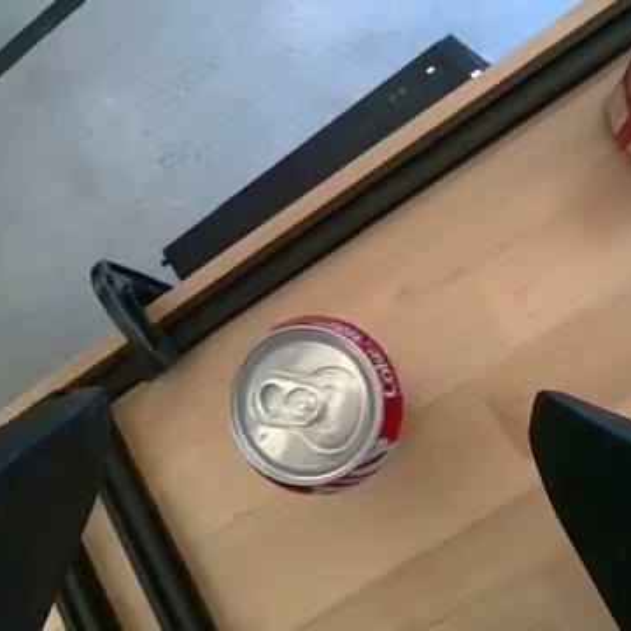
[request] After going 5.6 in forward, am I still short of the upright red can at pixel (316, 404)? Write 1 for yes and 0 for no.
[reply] 0
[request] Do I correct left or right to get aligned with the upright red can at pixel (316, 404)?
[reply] right
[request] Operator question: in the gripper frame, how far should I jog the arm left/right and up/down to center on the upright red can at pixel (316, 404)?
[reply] 0.5 in right, 1.5 in down
